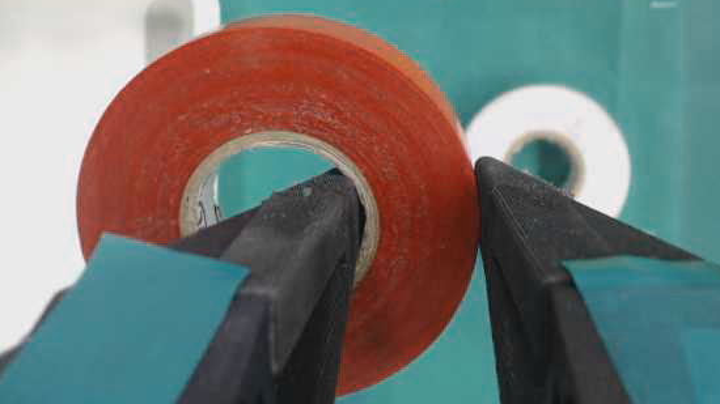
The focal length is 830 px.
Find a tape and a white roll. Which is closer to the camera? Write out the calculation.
Tape: at (312, 83), depth ≈ 14.0 cm
White roll: at (557, 114), depth ≈ 37.0 cm
Compare the depths: 14.0 < 37.0
Closer to the camera: tape
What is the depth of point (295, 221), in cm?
12.0
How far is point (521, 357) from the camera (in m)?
0.11
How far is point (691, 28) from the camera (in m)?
0.39
